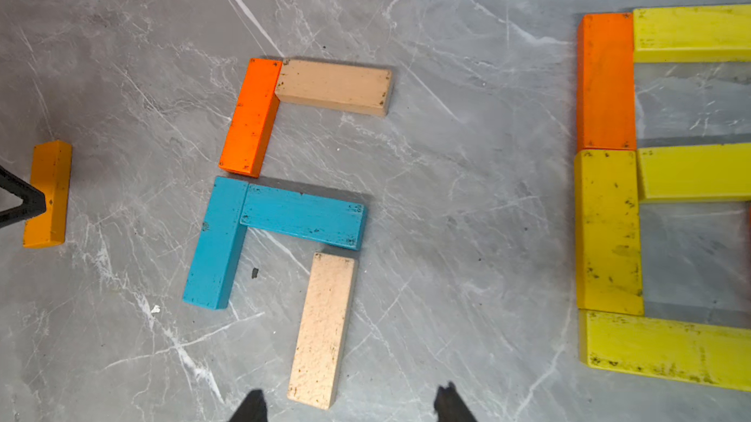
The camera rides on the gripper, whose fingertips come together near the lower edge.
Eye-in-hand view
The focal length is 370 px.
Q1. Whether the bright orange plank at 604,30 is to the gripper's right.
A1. yes

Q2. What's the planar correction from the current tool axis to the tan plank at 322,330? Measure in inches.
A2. You'd move 0.8 inches left and 3.5 inches down.

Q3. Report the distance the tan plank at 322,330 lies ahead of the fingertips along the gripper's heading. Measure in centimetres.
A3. 11.6 centimetres forward.

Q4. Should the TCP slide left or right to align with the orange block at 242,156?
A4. left

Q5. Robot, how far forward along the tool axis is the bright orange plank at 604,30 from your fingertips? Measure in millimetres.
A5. 201 millimetres.

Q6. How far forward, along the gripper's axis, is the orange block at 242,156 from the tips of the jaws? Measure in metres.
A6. It's 0.202 metres.

